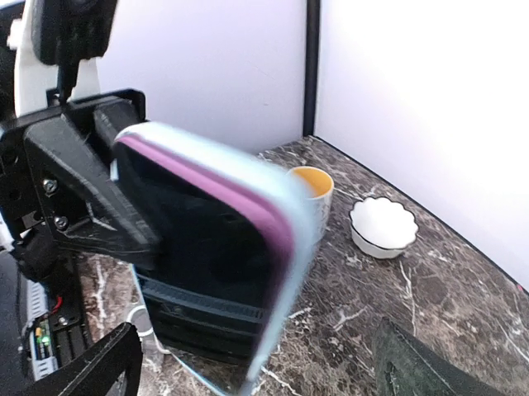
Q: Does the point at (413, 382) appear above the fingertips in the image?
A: No
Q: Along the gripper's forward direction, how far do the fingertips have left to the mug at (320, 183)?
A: 396 mm
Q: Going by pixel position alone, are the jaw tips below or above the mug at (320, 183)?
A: Below
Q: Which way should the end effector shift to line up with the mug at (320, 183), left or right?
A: Right
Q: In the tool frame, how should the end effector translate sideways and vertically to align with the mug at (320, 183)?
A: 110 mm to the right / 101 mm down
